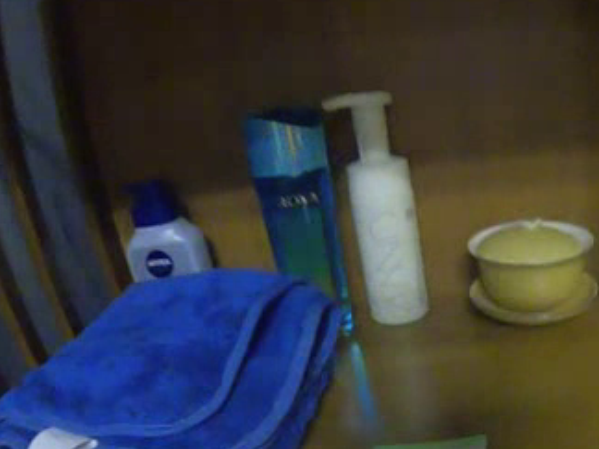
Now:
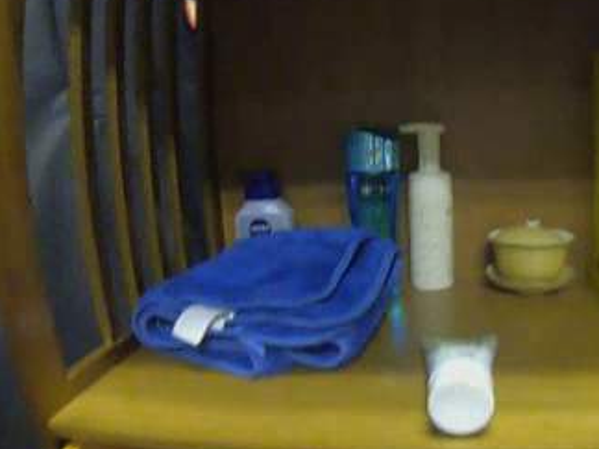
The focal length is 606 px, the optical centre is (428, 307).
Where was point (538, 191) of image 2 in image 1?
[535, 170]
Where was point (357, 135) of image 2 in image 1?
[263, 127]
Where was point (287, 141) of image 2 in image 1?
[181, 136]
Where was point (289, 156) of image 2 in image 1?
[186, 156]
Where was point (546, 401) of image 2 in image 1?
out of view
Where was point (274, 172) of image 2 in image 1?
[169, 182]
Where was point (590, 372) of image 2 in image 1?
out of view
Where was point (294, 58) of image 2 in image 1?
[175, 19]
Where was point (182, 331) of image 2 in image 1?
out of view
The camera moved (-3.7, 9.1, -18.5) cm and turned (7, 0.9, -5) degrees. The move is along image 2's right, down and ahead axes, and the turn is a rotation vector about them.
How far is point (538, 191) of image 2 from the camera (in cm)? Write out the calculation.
Same point in image 1: (535, 170)
Lens distortion: too large to triangulate
Depth ≈ 65.5 cm
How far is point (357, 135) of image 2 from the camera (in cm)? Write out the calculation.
Same point in image 1: (263, 127)
Lens distortion: too large to triangulate
Depth ≈ 57.4 cm
